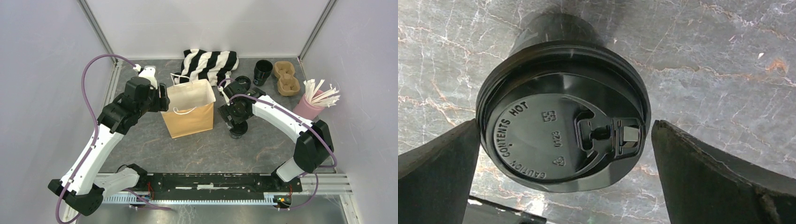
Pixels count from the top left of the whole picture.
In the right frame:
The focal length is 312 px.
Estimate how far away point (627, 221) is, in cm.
36.7
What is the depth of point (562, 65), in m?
0.138
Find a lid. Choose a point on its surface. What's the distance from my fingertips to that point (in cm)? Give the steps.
Where the fingertips would meet: pixel (565, 126), depth ~ 15.0 cm
Lid: pixel (563, 126), depth ~ 14.1 cm
Forward = object depth - fingertip depth = 14.1 - 15.0 = -0.9 cm
Right of the fingertips ~ -0.1 cm
Down from the fingertips ~ -0.1 cm
Distance = sqrt(forward**2 + right**2 + down**2) = sqrt((-0.9)**2 + (-0.1)**2 + (-0.1)**2) = 0.9 cm
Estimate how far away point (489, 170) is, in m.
0.307
